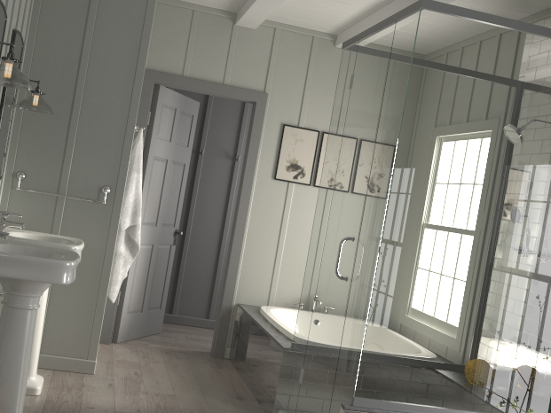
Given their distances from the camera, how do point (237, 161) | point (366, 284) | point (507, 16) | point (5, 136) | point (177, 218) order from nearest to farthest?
point (366, 284) → point (5, 136) → point (507, 16) → point (177, 218) → point (237, 161)

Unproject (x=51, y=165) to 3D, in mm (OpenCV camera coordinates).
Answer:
(-1455, -267, 5074)

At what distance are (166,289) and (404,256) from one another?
3732 millimetres

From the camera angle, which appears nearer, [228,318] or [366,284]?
[366,284]

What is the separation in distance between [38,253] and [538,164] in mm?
2513

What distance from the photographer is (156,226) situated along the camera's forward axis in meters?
6.60

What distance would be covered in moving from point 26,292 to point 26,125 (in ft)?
5.53

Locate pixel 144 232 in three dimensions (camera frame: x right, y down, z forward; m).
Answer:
(-1.07, 0.21, 6.40)

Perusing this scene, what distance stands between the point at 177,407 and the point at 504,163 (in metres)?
2.43

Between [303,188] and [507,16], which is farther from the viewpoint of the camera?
[303,188]

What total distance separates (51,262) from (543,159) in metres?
2.36

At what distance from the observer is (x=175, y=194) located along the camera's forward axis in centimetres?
685

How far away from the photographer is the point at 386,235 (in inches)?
142

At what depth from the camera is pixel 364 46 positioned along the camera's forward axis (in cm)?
437

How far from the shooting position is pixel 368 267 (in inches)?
146

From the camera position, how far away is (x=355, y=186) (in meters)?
4.11

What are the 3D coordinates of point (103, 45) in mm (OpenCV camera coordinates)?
(-1122, -1051, 5118)

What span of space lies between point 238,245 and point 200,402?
1722mm

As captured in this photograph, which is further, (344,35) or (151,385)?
(344,35)

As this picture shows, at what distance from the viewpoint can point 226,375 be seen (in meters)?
5.82

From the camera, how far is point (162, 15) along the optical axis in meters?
6.20

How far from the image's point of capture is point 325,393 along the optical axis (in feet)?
13.2

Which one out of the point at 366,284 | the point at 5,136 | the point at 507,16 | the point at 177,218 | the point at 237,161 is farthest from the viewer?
the point at 237,161
